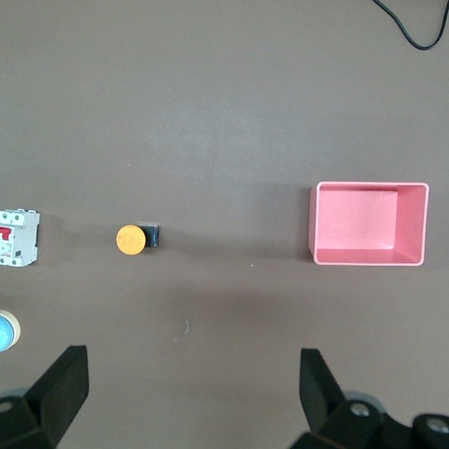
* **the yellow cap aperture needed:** 0.038 meters
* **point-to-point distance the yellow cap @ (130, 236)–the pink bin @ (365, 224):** 0.338 meters
